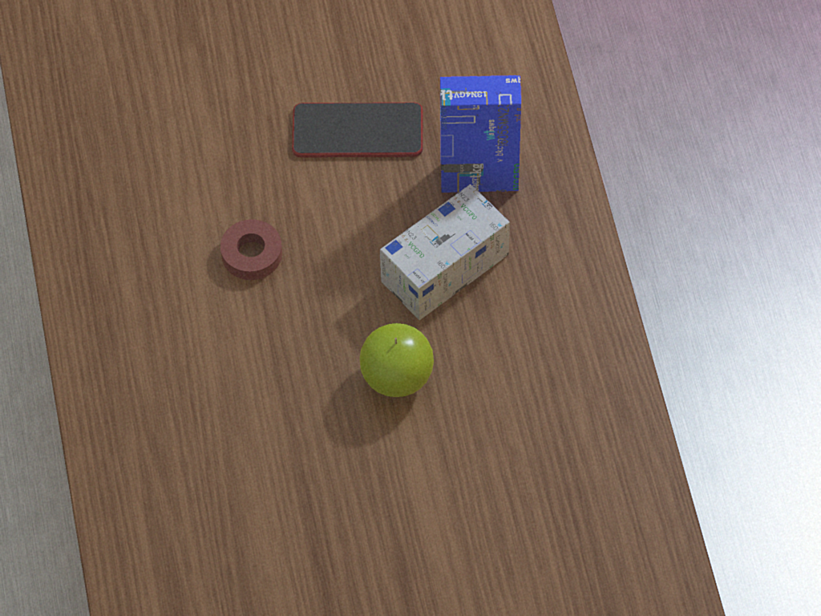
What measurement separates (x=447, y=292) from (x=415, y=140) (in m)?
0.214

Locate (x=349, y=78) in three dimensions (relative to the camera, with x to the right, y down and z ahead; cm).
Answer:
(-7.2, -27.1, 350.4)

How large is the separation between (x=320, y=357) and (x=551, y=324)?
262 mm

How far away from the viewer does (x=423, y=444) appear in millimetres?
3253

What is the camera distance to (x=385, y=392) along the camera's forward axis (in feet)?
10.658

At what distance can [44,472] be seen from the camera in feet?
13.400

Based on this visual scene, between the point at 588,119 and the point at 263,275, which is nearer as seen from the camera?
the point at 263,275

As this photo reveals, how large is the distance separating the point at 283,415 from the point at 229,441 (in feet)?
0.218

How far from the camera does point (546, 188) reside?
342.1cm

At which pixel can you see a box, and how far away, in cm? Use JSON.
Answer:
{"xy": [480, 132], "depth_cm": 331.5}

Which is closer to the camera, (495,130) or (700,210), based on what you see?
(495,130)

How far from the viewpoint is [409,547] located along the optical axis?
125.60 inches

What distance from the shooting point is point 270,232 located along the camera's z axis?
3.374 meters

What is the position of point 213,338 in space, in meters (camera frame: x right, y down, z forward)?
(-0.221, 0.035, 3.325)

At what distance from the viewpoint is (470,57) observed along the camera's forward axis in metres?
3.517

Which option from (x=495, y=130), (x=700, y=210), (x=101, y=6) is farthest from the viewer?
(x=700, y=210)

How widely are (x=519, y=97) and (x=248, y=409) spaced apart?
1.499ft

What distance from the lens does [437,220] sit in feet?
10.883
